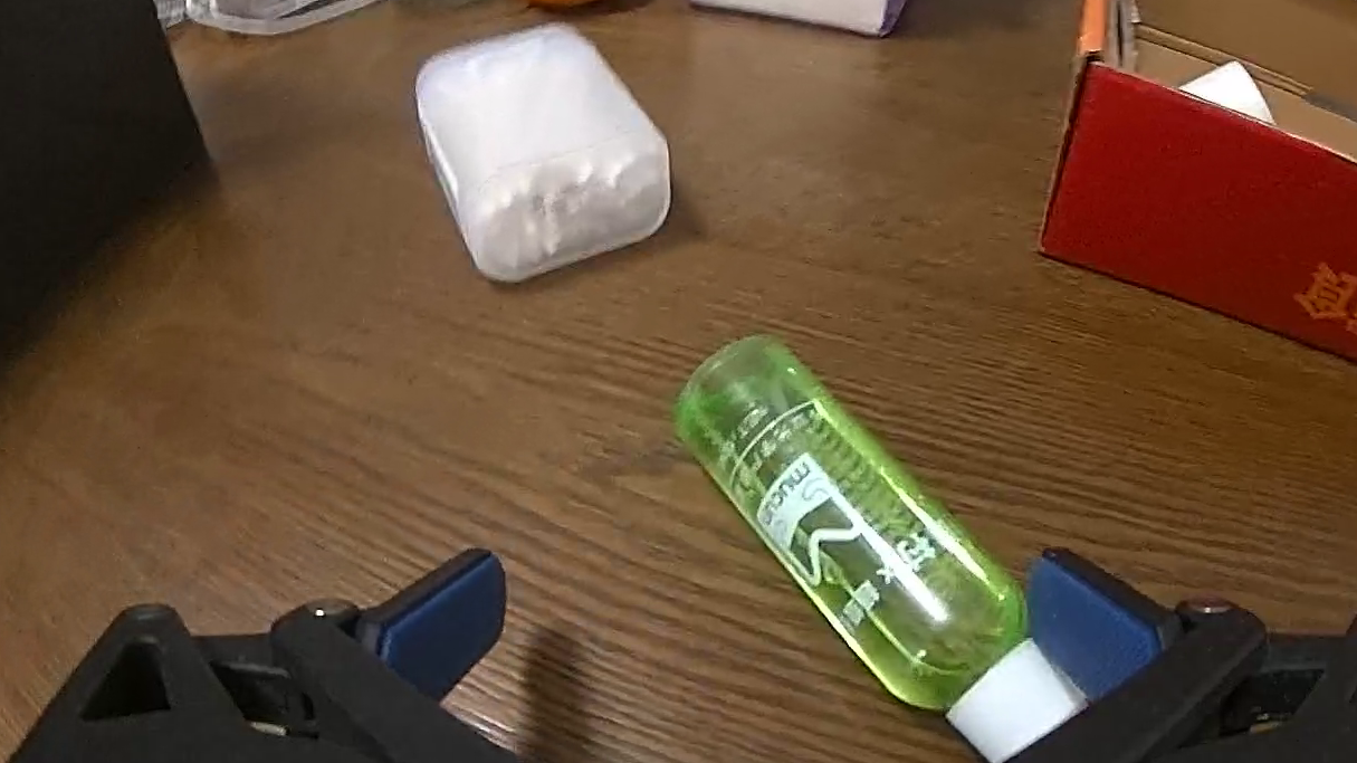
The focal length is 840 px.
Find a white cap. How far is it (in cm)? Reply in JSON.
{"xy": [1019, 699], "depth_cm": 13.6}
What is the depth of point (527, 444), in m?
0.203
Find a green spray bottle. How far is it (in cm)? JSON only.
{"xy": [926, 609], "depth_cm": 14.7}
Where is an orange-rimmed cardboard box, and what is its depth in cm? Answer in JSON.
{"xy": [1286, 225], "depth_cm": 21.3}
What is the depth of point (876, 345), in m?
0.231
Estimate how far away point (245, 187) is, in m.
0.279
